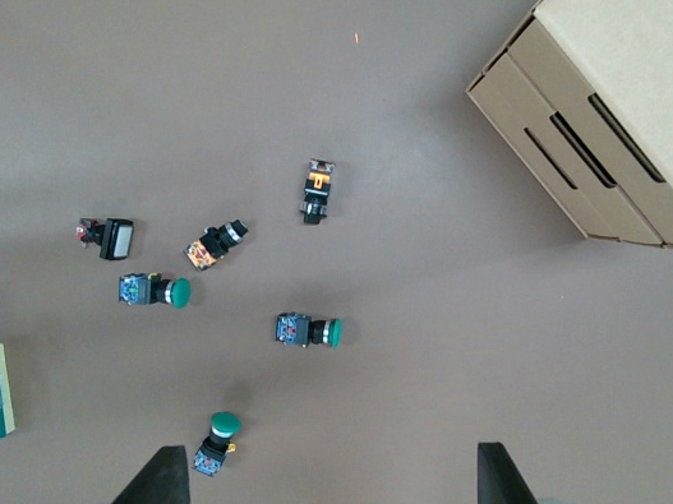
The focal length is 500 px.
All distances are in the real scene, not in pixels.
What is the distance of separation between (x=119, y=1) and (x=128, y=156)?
0.182 meters

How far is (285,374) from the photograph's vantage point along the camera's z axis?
64.9cm

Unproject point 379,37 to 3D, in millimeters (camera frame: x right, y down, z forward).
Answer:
(53, -259, 603)

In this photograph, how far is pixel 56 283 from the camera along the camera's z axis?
65.4 centimetres

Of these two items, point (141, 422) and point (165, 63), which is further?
point (141, 422)

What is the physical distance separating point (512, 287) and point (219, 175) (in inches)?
15.69

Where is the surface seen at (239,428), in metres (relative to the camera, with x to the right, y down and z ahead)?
(-0.125, 0.228, 0.637)

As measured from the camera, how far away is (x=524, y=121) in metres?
0.511

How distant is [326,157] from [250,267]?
0.552 ft

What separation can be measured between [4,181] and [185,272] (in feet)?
0.826

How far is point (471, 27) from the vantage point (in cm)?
59.6

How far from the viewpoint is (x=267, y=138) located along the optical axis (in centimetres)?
62.2

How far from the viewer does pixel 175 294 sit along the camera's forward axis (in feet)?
2.019

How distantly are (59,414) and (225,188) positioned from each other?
379 millimetres

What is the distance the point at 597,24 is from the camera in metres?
0.352

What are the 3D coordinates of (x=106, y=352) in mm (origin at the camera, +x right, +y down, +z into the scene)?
(-301, 133, 659)

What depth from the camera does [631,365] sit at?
62.3cm

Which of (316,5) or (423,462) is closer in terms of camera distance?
(316,5)

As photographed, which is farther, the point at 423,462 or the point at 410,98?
the point at 423,462

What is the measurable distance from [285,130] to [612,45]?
375 mm

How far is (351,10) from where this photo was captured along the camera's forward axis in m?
0.602
